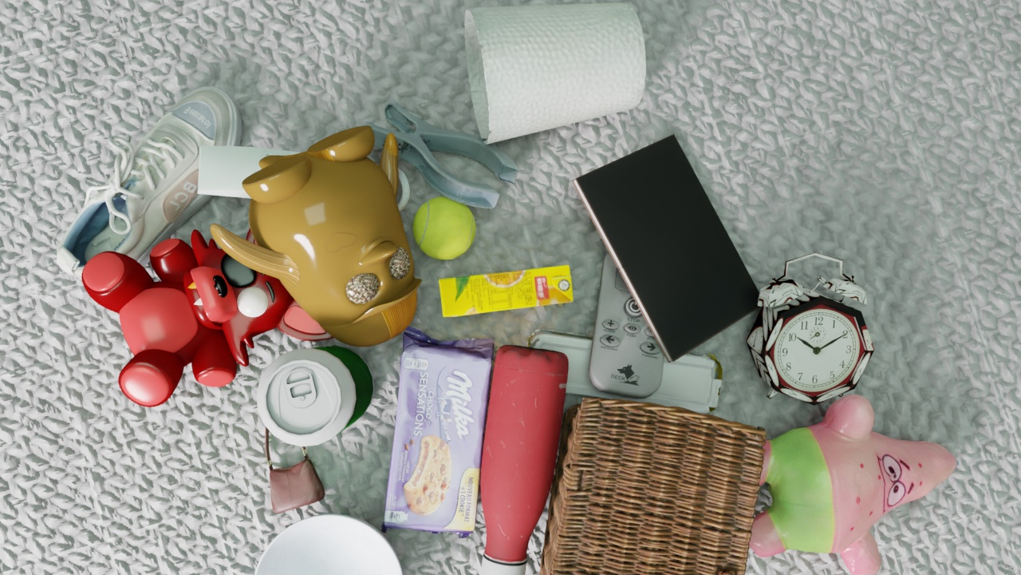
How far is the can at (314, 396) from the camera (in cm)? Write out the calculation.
Opposite edges: (256, 395), (372, 395)
Physical size across the line of sight ≈ 11.2 cm
Size in the image = 372 - 256 = 116 px
Focal length ≈ 730 px
Distance = focal length · physical size / size in the image = 730 · 11.2 / 116 = 70.5 cm
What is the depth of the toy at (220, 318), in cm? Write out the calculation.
Opposite edges: (122, 392), (315, 322)
Physical size across the line of sight ≈ 20.5 cm
Size in the image = √((315 - 122)² + (392 - 322)²) = 205 px
Distance = focal length · physical size / size in the image = 730 · 20.5 / 205 = 73.0 cm
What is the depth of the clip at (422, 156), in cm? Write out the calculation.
Opposite edges: (384, 112), (515, 178)
Physical size across the line of sight ≈ 15.0 cm
Size in the image = √((515 - 384)² + (178 - 112)²) = 147 px
Distance = focal length · physical size / size in the image = 730 · 15.0 / 147 = 74.5 cm
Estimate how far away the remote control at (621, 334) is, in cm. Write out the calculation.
Opposite edges: (611, 258), (594, 386)
Physical size across the line of sight ≈ 13.4 cm
Size in the image = √((611 - 594)² + (386 - 258)²) = 129 px
Distance = focal length · physical size / size in the image = 730 · 13.4 / 129 = 75.8 cm
